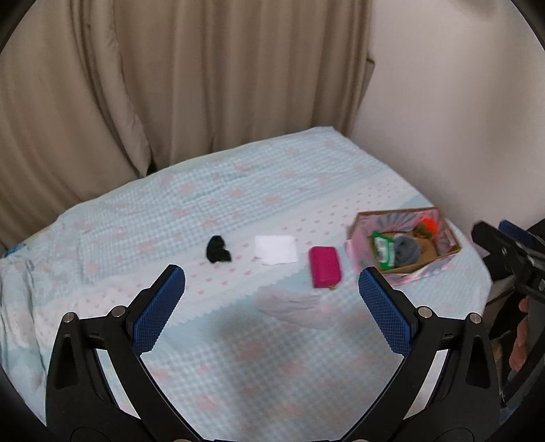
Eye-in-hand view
How far is the orange toy from where the picture was taken?
Answer: Around 0.533 m.
What's the z-distance of the white folded cloth seen at (275, 249) from the camera?
Answer: Somewhere near 0.540 m.
Seen from the camera, which is farther off, the grey cloth seen at (406, 250) or the light blue checked sheet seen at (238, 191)?
Answer: Looks like the light blue checked sheet.
How wide must the gripper open to fit around the magenta pouch?
Answer: Maybe 0.079 m.
